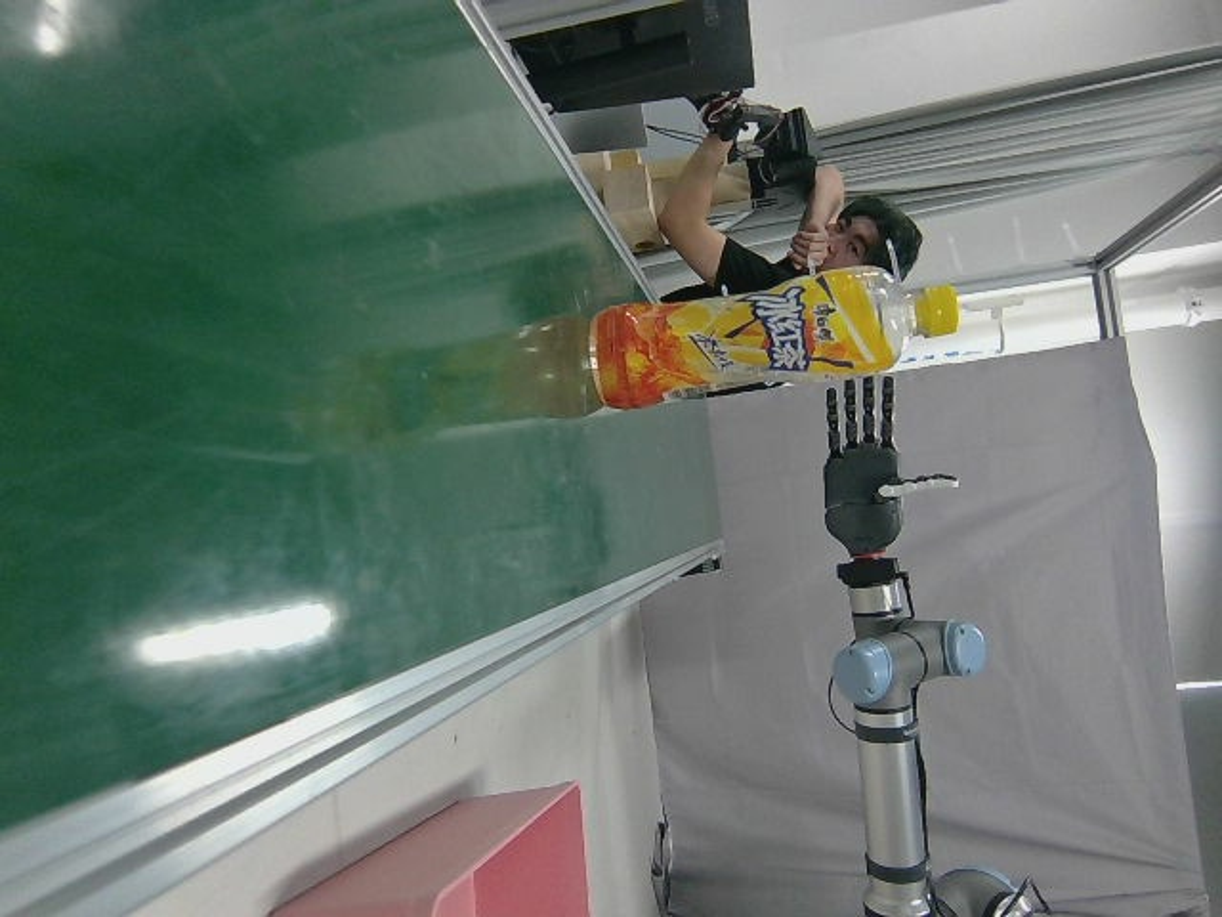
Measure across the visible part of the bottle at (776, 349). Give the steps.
Actual size ≈ 5.6 cm
Edges: (768, 290), (781, 381)
Apparent size = √((781 - 768)² + (381 - 290)²) = 92 px
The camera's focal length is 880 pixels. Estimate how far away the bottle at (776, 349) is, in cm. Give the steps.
Depth = focal length × actual size / apparent size = 880 × 5.6 / 92 = 53.6 cm
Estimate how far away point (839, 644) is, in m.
1.628
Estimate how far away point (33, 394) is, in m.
0.130
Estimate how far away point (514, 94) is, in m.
0.432
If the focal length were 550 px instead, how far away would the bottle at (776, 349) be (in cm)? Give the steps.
Depth = focal length × actual size / apparent size = 550 × 5.6 / 92 = 33.5 cm
